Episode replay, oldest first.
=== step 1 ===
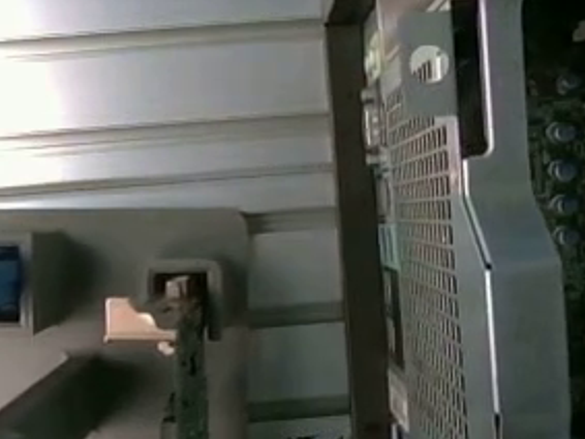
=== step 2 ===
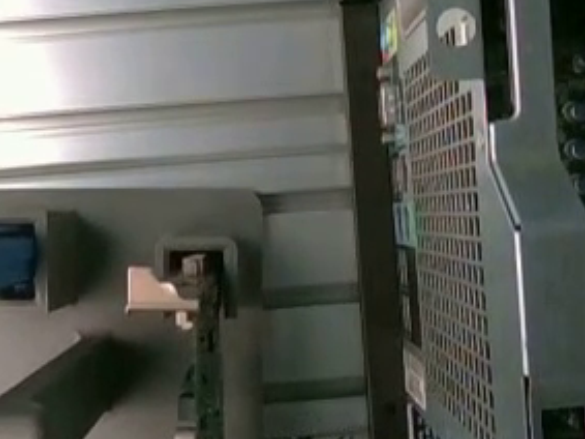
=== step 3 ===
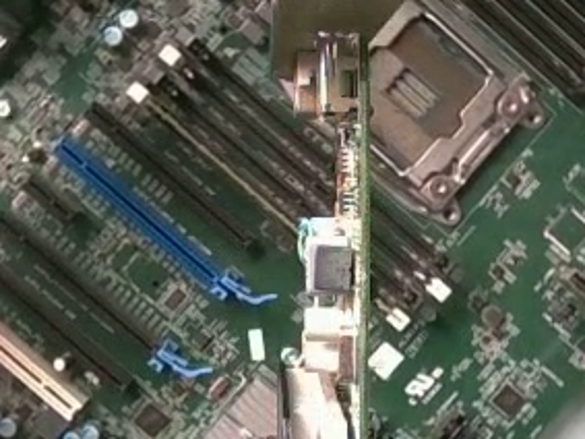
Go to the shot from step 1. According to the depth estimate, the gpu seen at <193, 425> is 27.8 centimetres from the camera.
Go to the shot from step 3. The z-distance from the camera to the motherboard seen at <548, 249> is 36.0 centimetres.
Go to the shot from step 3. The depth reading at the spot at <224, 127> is 35.2 centimetres.
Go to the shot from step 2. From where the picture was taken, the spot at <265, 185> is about 34.1 centimetres away.
